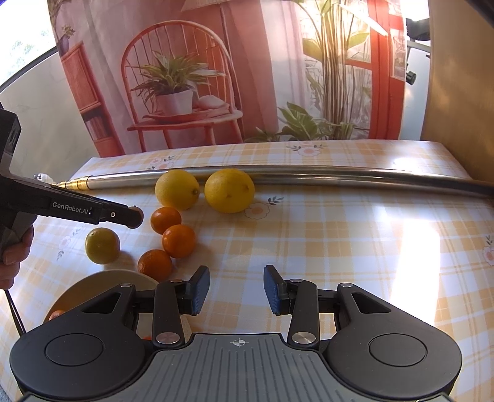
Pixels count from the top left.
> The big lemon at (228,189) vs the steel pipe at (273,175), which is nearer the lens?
The big lemon
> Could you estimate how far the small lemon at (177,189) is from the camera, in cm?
About 28.0 centimetres
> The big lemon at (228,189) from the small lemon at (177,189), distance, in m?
About 0.069 metres
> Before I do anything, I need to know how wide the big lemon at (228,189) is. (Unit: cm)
About 5.9 centimetres
